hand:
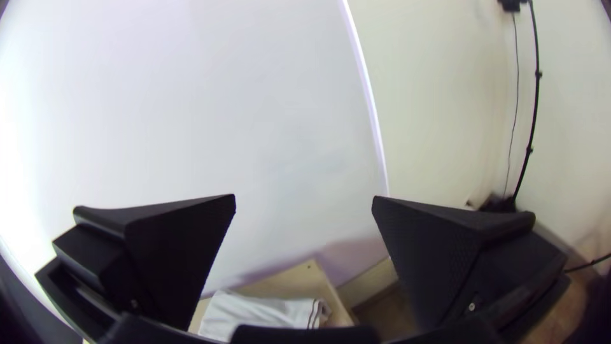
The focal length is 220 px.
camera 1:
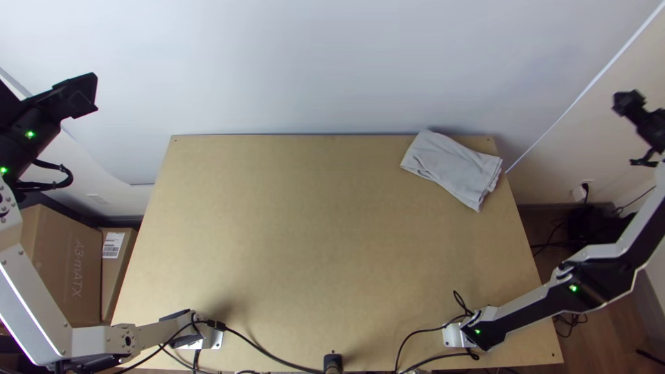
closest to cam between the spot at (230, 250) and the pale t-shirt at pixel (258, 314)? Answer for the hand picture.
The pale t-shirt at pixel (258, 314) is closest.
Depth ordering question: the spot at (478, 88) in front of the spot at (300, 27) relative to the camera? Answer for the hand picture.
no
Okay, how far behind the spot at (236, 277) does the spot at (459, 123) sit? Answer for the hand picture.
Estimated 10.5cm.
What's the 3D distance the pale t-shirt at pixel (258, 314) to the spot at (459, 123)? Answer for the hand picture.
80.8cm
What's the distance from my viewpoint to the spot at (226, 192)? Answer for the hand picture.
The depth is 41.8cm.
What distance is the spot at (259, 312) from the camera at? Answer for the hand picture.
36.5cm or so.
